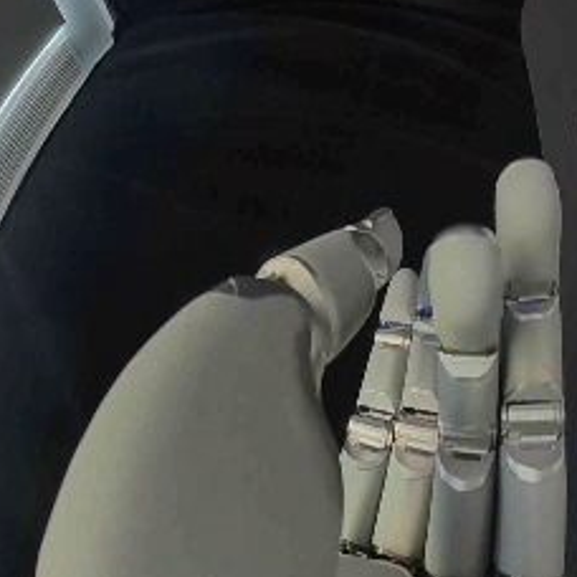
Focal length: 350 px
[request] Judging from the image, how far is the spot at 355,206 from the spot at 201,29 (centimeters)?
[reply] 86.6 centimeters.
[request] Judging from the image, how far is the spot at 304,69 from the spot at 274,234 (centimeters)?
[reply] 44.0 centimeters.
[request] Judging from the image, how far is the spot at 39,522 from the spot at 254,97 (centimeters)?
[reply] 102.4 centimeters.
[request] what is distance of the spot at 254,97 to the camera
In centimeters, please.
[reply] 90.6 centimeters.
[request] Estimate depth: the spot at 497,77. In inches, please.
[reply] 30.5 inches.
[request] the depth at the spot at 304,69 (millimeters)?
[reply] 906 millimeters.
